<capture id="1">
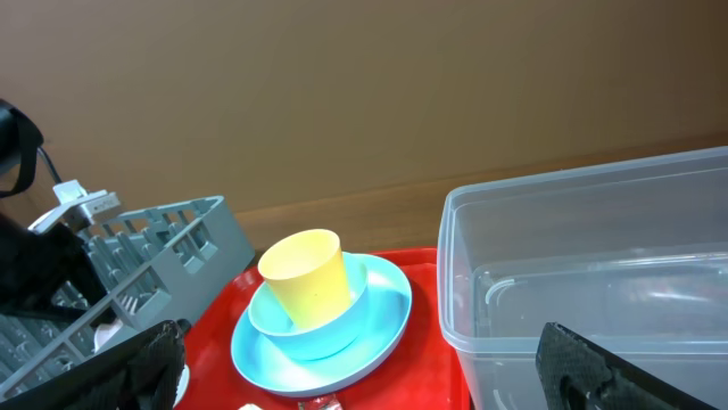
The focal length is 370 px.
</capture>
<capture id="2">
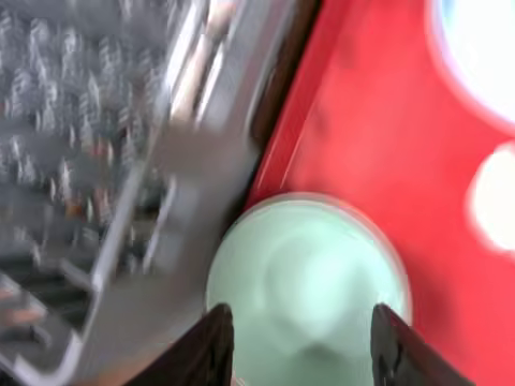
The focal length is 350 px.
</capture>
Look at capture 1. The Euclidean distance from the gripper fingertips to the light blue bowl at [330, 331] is 226 mm.
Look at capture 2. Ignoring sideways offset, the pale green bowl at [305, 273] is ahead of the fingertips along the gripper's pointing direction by 124 mm.
